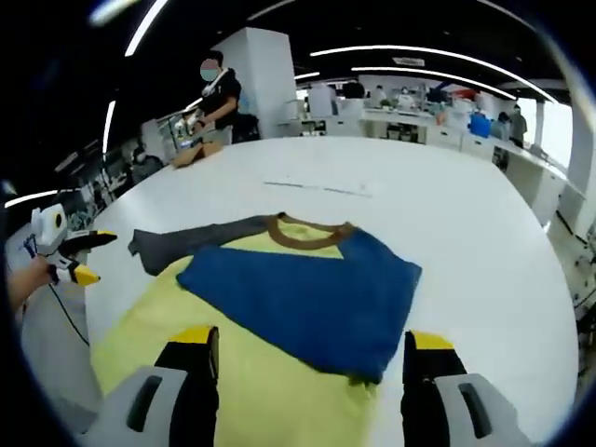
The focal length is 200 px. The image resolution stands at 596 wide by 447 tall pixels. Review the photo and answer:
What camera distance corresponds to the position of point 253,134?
1.511 meters

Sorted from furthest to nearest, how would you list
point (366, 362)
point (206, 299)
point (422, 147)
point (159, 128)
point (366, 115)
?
point (159, 128) > point (366, 115) > point (422, 147) > point (206, 299) > point (366, 362)

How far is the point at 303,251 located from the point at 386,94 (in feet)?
19.099

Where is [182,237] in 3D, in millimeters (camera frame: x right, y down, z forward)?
(-254, -1, 341)

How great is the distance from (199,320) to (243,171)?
20.54 inches

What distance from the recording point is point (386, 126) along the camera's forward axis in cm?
370.9

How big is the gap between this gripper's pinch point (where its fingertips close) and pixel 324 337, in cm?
5.0

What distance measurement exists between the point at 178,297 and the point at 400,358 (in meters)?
0.276

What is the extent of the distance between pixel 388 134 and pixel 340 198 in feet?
14.711

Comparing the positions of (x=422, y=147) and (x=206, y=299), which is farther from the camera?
(x=422, y=147)

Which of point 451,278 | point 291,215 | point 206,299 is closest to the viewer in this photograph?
point 451,278

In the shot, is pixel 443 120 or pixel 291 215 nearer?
pixel 291 215

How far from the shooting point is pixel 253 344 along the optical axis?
17.0 cm

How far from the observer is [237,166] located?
680 millimetres

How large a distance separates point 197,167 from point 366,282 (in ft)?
3.275

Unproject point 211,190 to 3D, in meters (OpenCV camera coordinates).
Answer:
(-0.282, -0.141, 0.520)

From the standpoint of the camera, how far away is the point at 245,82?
213.3 centimetres

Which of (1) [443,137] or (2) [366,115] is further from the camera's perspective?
(2) [366,115]

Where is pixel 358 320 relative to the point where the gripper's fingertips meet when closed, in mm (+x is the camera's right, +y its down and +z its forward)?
(36, 22, 43)

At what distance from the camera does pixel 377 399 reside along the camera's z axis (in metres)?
0.113

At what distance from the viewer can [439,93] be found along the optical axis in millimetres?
3075

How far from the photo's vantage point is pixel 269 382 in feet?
0.453

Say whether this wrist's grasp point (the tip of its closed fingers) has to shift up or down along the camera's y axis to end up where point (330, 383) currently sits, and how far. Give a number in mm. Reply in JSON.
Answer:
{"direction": "down", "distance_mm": 66}

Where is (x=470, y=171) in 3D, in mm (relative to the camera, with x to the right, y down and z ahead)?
(493, -203, 423)

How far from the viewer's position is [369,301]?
0.186 metres

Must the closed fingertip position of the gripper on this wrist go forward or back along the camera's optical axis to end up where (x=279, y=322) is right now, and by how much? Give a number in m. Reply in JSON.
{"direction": "forward", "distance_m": 0.056}
